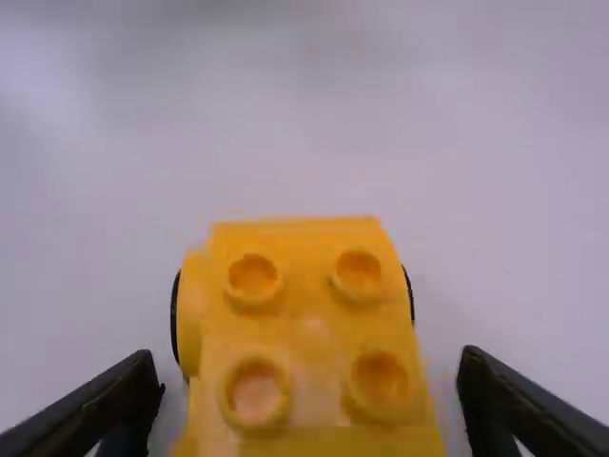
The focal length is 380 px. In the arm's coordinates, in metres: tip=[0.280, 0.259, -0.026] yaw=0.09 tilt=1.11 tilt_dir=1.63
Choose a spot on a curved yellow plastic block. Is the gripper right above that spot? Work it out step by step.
Curved yellow plastic block: at (335, 323)
Going straight down, the gripper lands at: (308, 369)
Gap right in the image ≈ 0.004 m
Gap up in the image ≈ 0.002 m
Image right, in the arm's axes = (cos(yaw), sin(yaw)) = (cos(0.09), sin(0.09)) = (0.996, 0.090)
Image up, in the arm's axes = (-sin(yaw), cos(yaw)) = (-0.090, 0.996)
Move = gap right * image right + gap up * image up = 0.004 * (0.996, 0.090) + 0.002 * (-0.090, 0.996) = (0.004, 0.002) m
New position = tip + move = (0.280, 0.259) + (0.004, 0.002) = (0.284, 0.261) m
Length of the move = sqrt(0.004^2 + 0.002^2) = 0.004 m
Lined up (within 0.02 m)? 0.004 < 0.02, so yes
